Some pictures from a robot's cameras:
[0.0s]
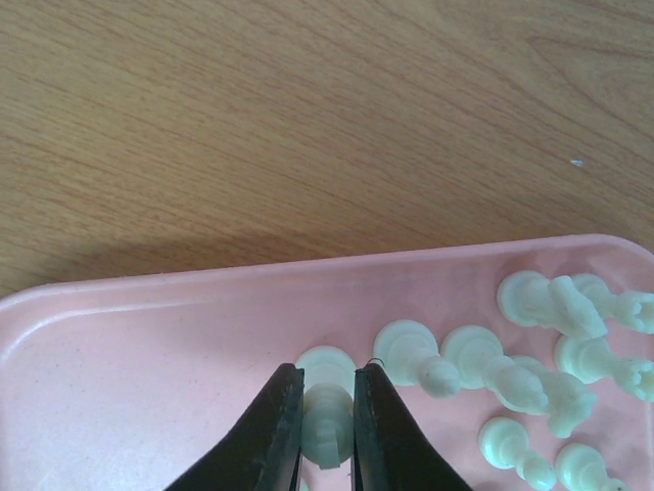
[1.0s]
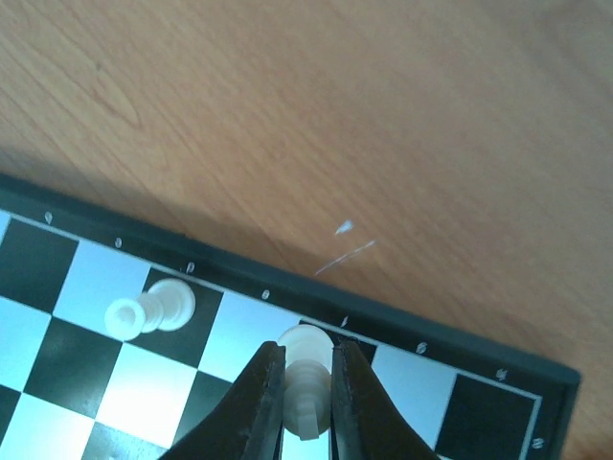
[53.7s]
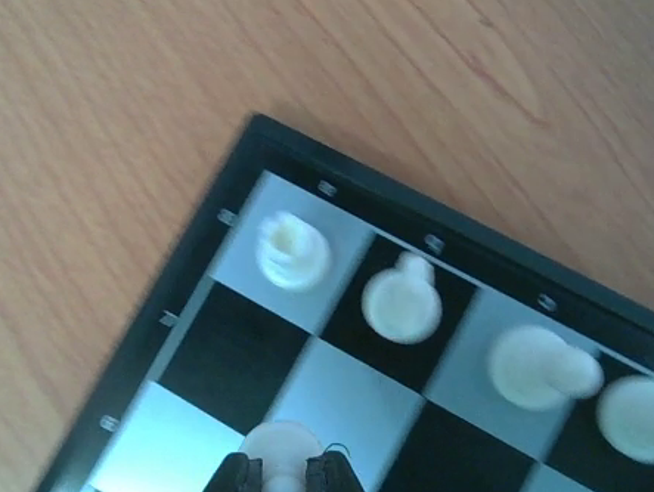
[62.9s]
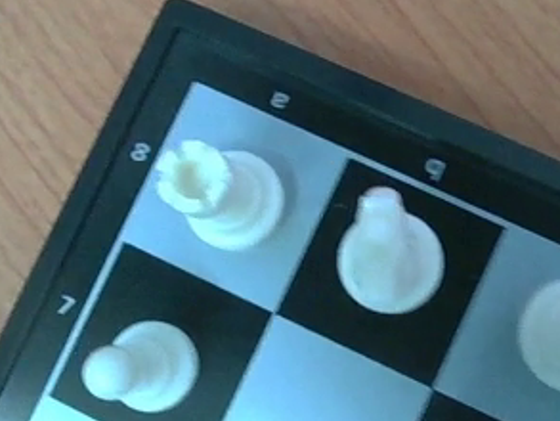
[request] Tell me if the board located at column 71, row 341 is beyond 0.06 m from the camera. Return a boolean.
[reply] True
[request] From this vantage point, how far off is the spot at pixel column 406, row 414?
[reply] 0.13 m.
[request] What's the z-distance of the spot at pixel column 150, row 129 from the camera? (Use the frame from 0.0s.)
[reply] 0.12 m.
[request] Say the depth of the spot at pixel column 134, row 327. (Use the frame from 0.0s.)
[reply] 0.11 m.
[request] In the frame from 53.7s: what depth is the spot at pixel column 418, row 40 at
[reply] 0.18 m.
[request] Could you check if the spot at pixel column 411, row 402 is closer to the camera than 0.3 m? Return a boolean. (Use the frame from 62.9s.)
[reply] True
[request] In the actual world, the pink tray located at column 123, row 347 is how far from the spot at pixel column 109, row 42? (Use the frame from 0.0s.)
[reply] 0.09 m.
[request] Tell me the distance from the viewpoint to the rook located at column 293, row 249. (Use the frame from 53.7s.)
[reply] 0.13 m.
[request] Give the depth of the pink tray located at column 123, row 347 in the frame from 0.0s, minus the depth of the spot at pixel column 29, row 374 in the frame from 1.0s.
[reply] -0.03 m.
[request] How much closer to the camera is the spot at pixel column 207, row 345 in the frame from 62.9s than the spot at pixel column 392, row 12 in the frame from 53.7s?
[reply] 0.05 m.
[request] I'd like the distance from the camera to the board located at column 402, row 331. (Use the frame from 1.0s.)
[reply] 0.14 m.
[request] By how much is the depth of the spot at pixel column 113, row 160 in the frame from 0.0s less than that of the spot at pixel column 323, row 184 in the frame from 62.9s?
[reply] 0.02 m.
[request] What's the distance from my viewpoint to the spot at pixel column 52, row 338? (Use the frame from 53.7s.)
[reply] 0.17 m.
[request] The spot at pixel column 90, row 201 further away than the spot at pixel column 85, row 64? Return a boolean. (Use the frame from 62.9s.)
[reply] False
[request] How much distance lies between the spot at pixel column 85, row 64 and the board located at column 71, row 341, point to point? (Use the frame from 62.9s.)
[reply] 0.06 m.
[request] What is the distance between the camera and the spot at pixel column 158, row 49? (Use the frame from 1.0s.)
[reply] 0.18 m.
